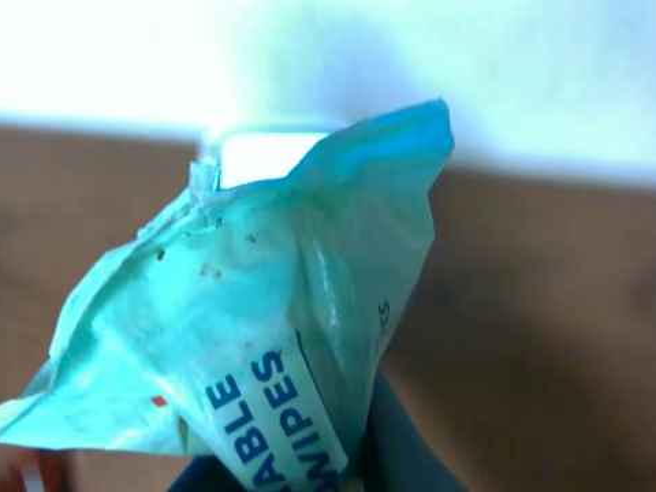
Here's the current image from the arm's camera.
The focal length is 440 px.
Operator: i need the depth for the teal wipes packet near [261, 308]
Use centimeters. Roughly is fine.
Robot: 7
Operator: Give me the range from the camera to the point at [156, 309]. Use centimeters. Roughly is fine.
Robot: 7
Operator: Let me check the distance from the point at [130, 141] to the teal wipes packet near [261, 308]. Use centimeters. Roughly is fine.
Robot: 29
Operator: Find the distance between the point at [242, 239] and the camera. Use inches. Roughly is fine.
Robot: 3
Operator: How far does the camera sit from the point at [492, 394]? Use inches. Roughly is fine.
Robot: 10
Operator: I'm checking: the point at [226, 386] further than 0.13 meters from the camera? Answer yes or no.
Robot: No
